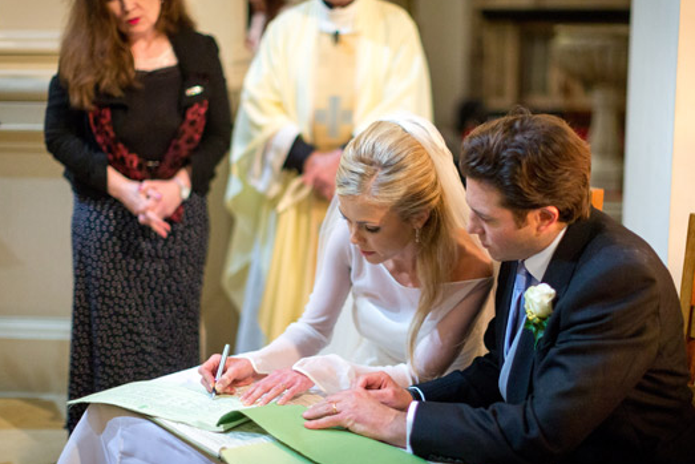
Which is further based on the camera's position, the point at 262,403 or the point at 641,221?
the point at 641,221

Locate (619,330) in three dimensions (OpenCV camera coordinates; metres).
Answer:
(0.48, 0.17, 1.60)

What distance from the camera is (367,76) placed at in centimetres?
388

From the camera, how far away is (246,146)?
396 centimetres

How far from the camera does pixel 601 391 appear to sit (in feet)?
5.22

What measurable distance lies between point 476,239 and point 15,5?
246 cm

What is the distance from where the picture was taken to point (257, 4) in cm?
565

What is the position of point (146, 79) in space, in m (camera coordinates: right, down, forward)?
(-0.69, -0.53, 3.20)

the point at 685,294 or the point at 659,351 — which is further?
the point at 685,294

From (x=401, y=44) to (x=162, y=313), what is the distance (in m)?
1.53

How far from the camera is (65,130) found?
317 cm

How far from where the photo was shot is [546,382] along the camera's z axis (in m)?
1.62

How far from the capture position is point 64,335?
12.8 ft

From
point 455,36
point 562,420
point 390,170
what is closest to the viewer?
point 562,420

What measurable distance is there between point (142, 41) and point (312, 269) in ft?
4.03

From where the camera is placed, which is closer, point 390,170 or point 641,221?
point 390,170

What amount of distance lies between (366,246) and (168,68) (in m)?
1.46

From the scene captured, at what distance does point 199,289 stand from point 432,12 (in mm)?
6358

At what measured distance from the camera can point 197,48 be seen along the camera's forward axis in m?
3.30

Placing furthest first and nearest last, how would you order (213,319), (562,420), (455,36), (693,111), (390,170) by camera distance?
(455,36) > (213,319) > (693,111) > (390,170) > (562,420)

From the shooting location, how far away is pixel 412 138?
2094 mm

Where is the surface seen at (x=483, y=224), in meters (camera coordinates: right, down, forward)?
(0.26, -0.02, 1.75)

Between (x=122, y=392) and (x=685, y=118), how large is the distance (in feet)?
5.46
